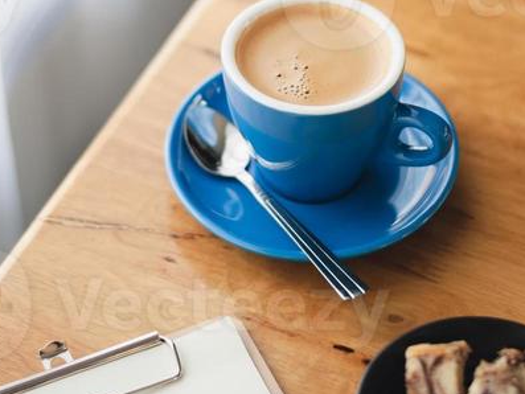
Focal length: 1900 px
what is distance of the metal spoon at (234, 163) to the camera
39.0 in

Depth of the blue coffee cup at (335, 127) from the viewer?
36.7 in

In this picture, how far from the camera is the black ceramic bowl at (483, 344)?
34.7 in

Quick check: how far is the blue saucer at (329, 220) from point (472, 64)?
5.9 in

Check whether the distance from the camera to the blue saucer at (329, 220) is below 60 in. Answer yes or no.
Yes

